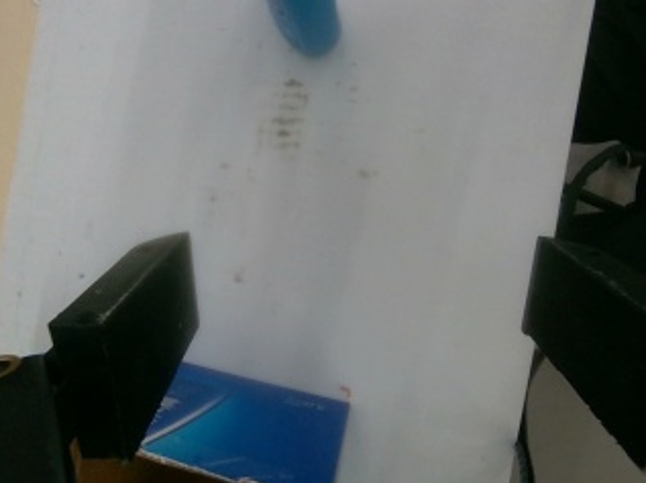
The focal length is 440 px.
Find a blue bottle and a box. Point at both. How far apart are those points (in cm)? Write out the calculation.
Blue bottle: pixel (308, 23), depth ≈ 33.8 cm
Box: pixel (241, 433), depth ≈ 28.8 cm
Gap across the image ≈ 29.6 cm
Depth gap = 33.8 - 28.8 = 5.0 cm
Total distance = √(gap across the image² + depth gap²) = √(29.6² + 5.0²) = 30.0 cm
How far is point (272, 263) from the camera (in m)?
0.395
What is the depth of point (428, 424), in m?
0.373
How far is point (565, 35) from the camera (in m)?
0.363
